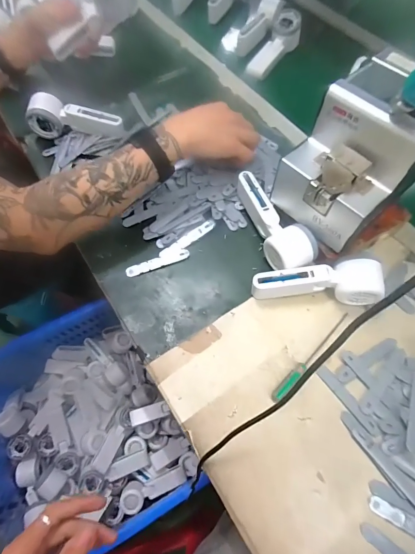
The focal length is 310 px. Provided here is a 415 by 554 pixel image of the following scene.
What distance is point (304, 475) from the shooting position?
0.339 meters

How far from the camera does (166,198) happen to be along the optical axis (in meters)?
0.477

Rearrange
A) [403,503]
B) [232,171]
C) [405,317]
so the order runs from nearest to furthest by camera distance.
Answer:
[403,503], [405,317], [232,171]

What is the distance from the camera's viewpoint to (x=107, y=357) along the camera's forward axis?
0.848 m

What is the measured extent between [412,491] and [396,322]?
186mm

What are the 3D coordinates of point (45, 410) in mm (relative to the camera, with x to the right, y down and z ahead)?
(-407, 335, 776)

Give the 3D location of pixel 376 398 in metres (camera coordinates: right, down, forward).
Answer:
(0.199, 0.143, 0.363)

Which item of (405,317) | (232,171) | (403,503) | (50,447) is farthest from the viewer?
(50,447)

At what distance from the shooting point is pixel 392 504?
0.321 meters

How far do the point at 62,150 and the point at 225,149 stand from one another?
30.1cm

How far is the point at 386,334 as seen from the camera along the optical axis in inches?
15.70

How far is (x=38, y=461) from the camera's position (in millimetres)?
748

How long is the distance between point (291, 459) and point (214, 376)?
12.4cm

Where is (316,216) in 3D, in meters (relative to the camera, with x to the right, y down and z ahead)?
(0.137, -0.076, 0.386)

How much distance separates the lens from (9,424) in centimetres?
72.1

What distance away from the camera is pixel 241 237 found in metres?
0.470

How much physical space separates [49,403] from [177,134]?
2.377ft

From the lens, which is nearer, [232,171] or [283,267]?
[283,267]

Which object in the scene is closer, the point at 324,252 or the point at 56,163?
the point at 324,252

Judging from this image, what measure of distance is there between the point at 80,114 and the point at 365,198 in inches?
18.55

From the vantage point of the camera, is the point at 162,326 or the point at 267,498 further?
the point at 162,326

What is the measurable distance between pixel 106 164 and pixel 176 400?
0.299m

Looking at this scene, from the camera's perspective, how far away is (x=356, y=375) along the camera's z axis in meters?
0.378
